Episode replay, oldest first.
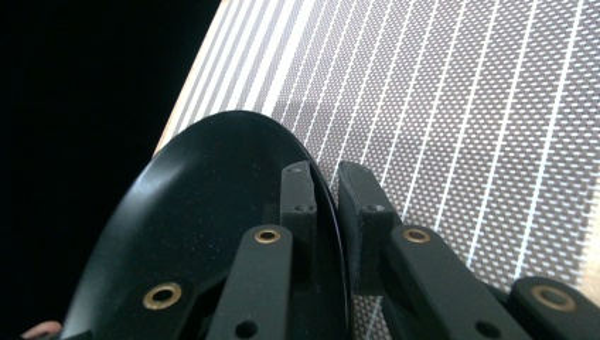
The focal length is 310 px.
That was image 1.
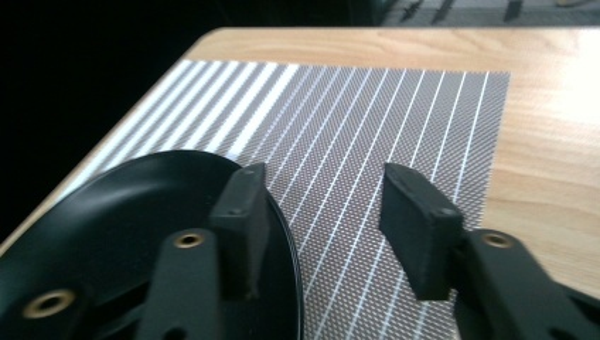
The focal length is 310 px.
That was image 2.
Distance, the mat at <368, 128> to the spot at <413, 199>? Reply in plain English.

Approximately 4.9 inches.

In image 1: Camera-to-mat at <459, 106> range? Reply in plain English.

Maybe 4.6 inches.

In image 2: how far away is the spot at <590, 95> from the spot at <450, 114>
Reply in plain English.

2.7 inches

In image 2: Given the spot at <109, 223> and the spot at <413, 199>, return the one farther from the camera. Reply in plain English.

The spot at <109, 223> lies farther out.

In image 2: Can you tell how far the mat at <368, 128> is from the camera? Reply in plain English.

It's roughly 7.8 inches from the lens.

